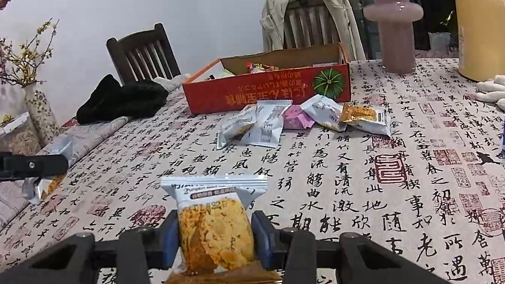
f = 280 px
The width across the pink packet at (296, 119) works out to 4.0 cm.
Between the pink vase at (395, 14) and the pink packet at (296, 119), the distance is 36.0 cm.
